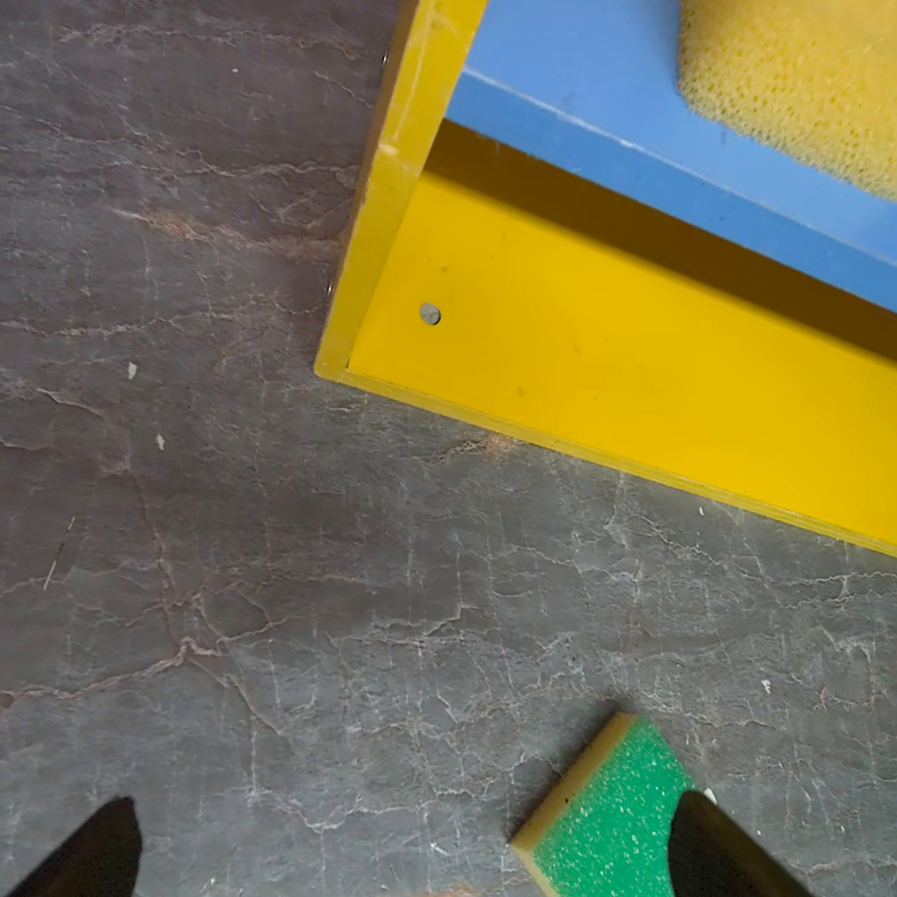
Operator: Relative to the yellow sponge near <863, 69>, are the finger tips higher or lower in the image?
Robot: The finger tips are lower in the image.
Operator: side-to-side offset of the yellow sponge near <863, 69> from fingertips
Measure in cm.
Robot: 9.5 cm right.
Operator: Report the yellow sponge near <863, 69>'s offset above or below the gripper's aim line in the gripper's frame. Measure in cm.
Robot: Go 10.6 cm up.
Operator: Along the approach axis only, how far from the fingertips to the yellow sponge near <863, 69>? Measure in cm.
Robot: About 8.4 cm.
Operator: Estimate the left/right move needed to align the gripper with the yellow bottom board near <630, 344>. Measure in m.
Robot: Probably 0.109 m right.
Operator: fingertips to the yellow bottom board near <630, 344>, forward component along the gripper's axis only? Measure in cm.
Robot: That'd be 22.3 cm.
